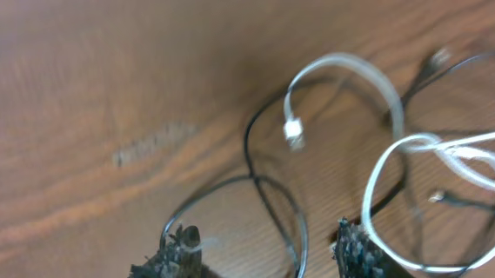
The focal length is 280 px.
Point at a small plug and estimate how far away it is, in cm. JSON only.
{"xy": [294, 125], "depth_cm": 27.2}
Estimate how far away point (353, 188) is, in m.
0.262
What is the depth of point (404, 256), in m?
0.251
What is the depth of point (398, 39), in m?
0.288
